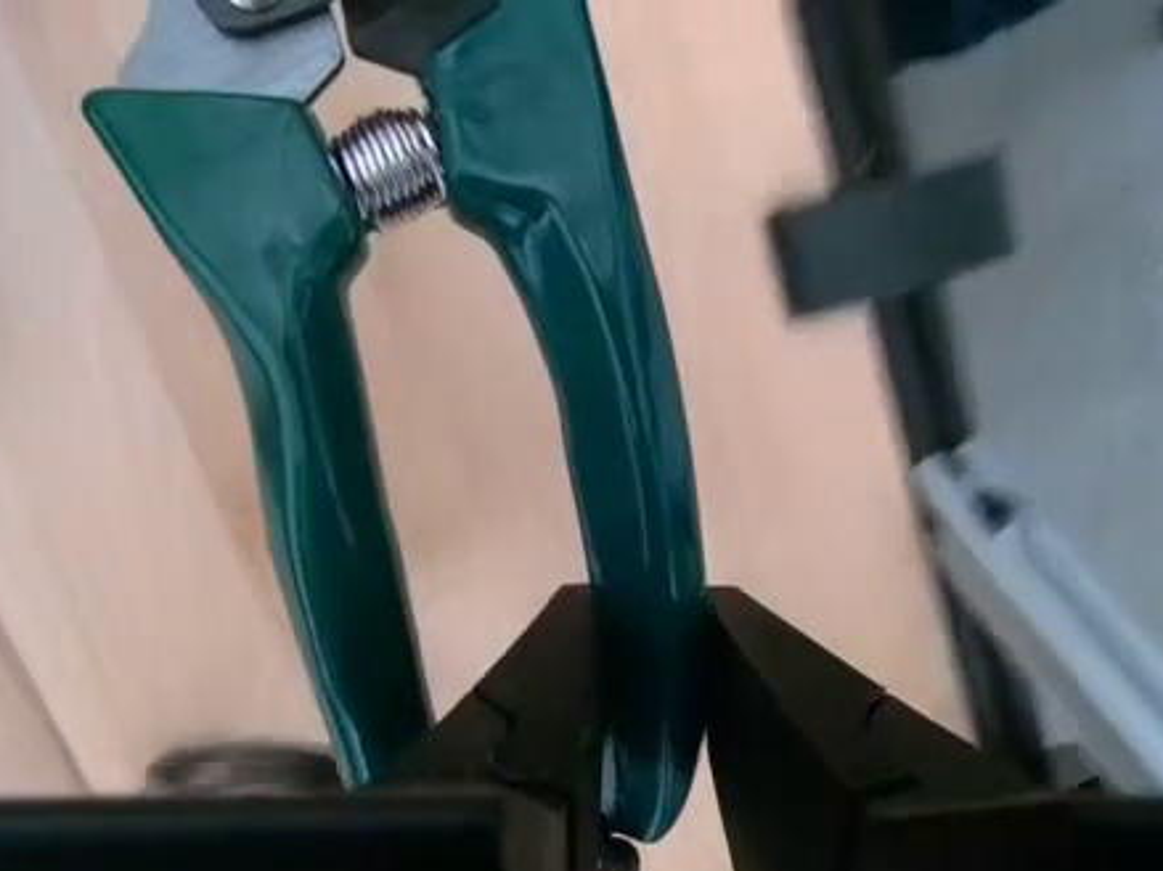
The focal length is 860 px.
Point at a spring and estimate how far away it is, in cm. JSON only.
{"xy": [385, 149], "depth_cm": 8.5}
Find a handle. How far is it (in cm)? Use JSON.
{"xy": [218, 157], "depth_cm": 8.5}
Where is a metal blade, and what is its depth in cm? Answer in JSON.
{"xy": [189, 56], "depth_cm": 8.6}
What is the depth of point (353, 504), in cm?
9.1
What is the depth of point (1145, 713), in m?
0.176
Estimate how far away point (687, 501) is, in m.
0.092
